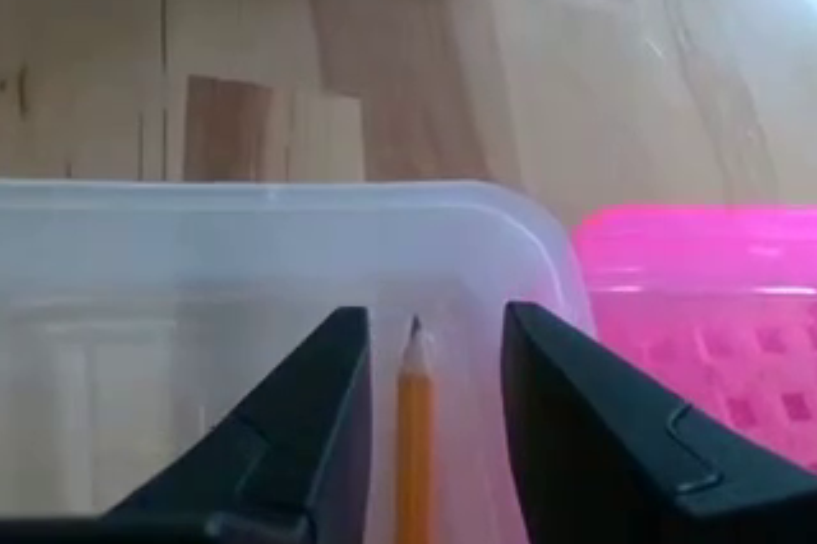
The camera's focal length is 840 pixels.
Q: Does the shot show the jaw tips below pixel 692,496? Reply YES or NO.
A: NO.
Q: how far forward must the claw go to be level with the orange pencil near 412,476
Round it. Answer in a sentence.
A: For the fingertips to be even with the orange pencil near 412,476, the arm must advance 0.04 meters.
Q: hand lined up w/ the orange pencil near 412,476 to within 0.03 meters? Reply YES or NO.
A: NO
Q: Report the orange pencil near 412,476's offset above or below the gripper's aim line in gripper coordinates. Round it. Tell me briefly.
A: The gripper should go 0.05 meters down.
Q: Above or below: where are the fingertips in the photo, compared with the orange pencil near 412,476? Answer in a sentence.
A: In the photo, the fingertips are above the orange pencil near 412,476.
